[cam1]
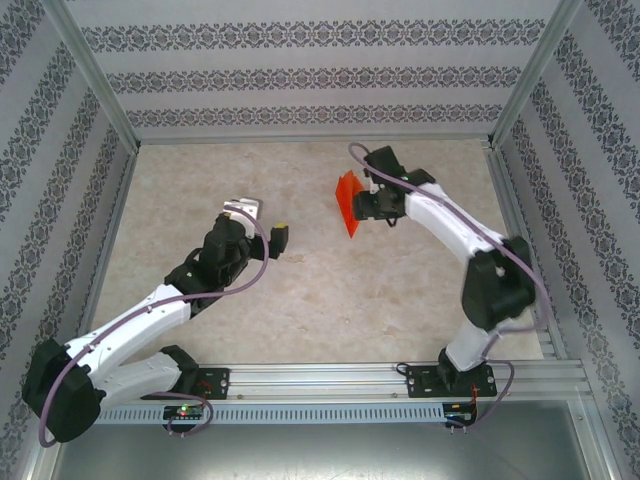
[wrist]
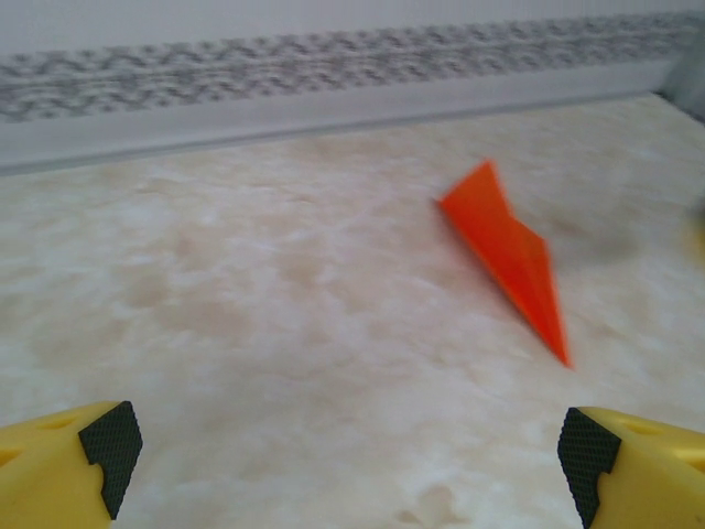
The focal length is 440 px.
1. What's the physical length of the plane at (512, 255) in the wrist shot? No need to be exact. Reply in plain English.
I make the plane at (512, 255) in the wrist shot about 18 centimeters.
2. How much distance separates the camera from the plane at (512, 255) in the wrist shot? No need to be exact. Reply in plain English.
I'd estimate 38 centimeters.
